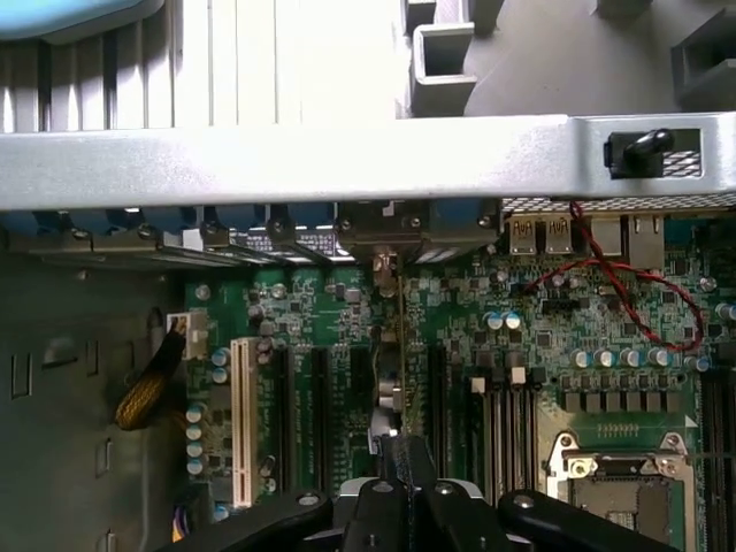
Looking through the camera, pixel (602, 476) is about 23.5cm away.
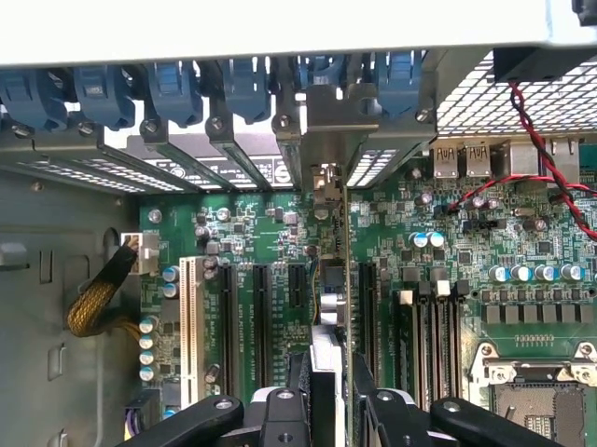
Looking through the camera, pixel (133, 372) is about 22.2cm away.
